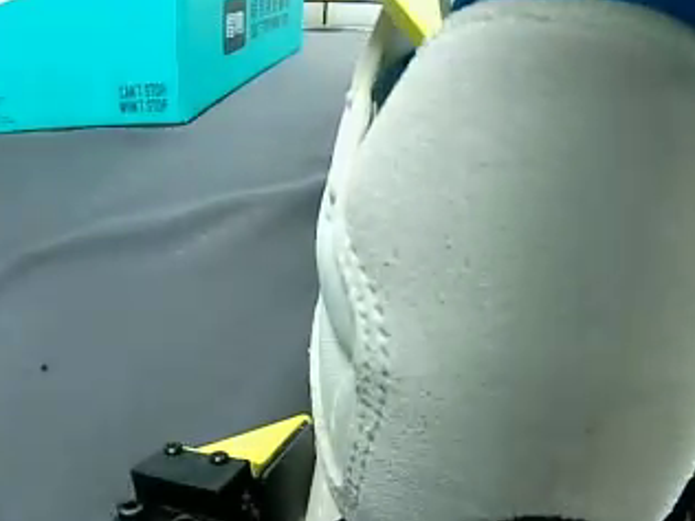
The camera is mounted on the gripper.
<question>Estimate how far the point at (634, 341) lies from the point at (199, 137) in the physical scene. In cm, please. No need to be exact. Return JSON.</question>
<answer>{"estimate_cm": 35}</answer>
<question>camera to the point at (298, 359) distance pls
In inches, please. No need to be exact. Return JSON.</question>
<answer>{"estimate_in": 6}</answer>
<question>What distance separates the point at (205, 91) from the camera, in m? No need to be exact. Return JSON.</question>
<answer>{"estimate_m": 0.39}</answer>
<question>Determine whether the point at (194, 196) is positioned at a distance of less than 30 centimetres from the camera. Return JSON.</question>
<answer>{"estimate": true}</answer>
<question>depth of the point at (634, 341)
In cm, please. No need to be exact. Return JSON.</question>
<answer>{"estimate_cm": 4}</answer>
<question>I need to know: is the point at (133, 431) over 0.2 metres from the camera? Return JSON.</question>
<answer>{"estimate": false}</answer>
